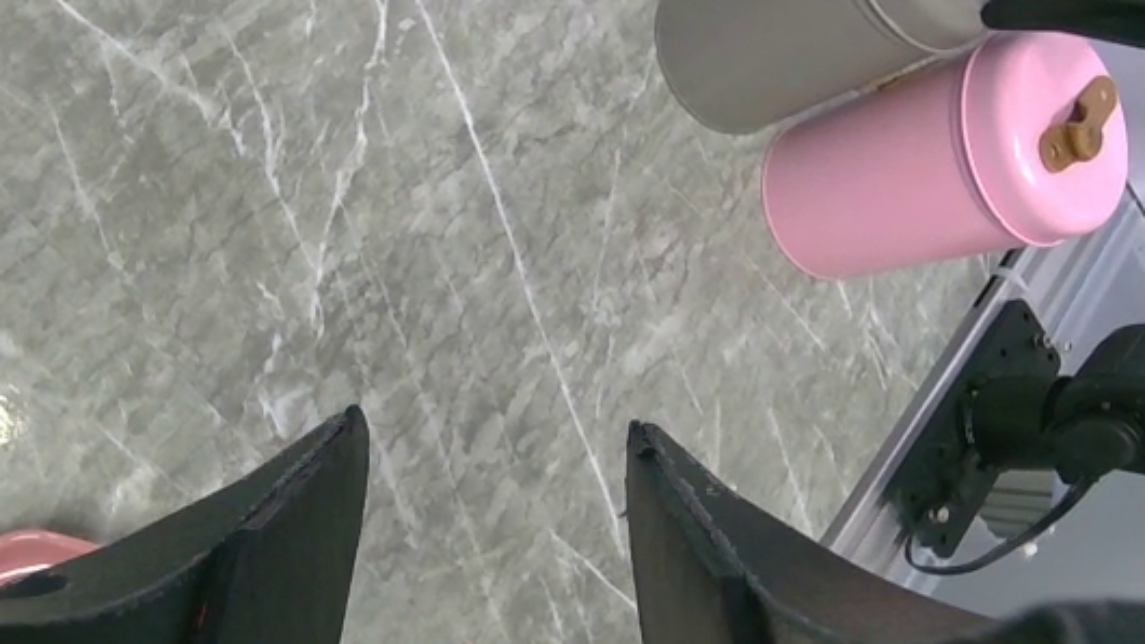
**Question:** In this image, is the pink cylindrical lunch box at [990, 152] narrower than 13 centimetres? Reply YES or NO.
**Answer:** YES

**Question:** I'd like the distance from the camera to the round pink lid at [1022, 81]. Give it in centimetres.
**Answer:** The depth is 38.7 centimetres.

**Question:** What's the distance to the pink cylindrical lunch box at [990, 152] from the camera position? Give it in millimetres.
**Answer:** 389 millimetres, roughly.

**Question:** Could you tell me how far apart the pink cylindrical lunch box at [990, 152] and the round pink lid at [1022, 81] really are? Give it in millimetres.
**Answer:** Just about 36 millimetres.

